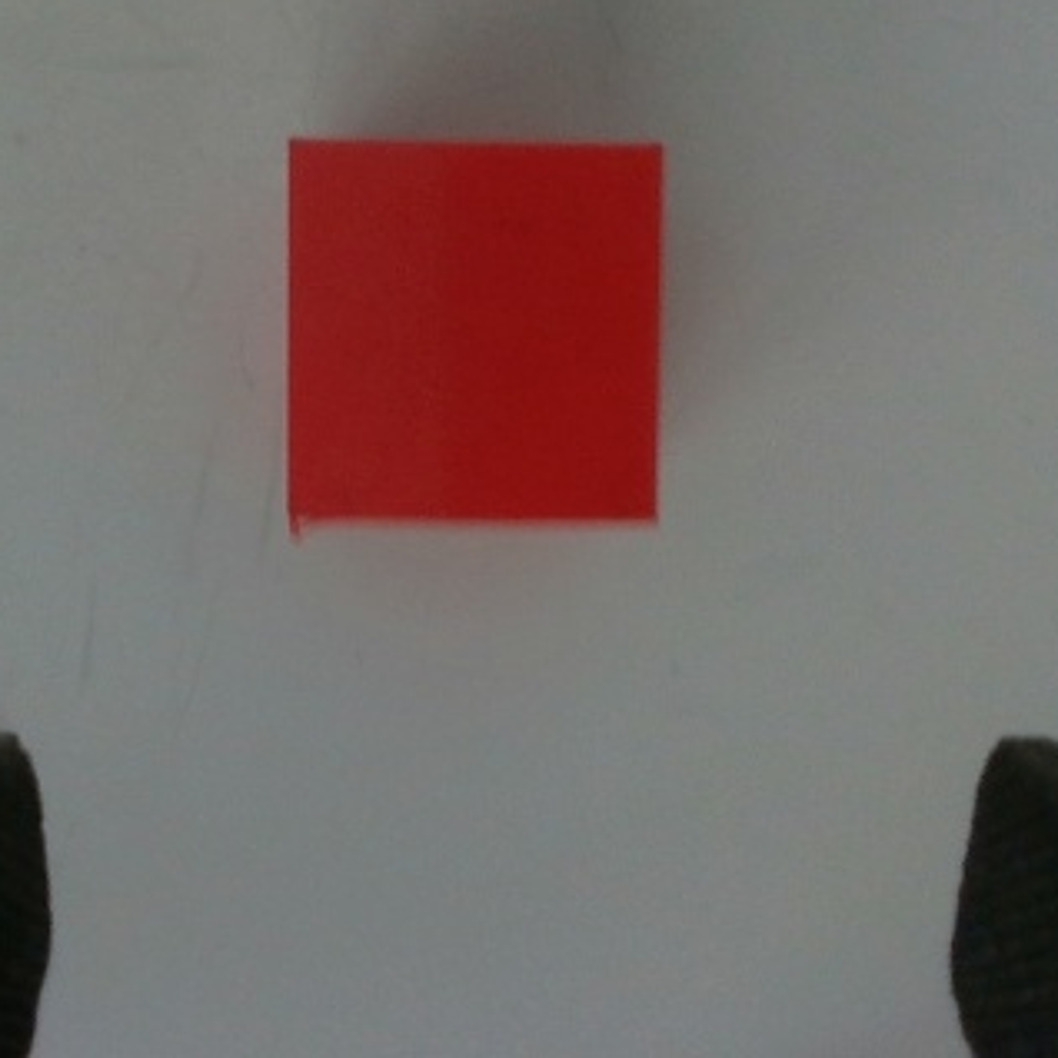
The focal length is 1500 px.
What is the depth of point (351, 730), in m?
0.251
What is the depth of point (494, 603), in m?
0.251
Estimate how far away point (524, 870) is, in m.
0.254
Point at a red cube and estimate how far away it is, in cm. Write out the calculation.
Location: (470, 334)
Edges: (475, 141), (475, 524)
Size in pixels = 524 - 141 = 383 px
True size ≈ 4.9 cm
Depth = focal length * true size / size in pixels = 1500 * 4.9 / 383 = 19.2 cm
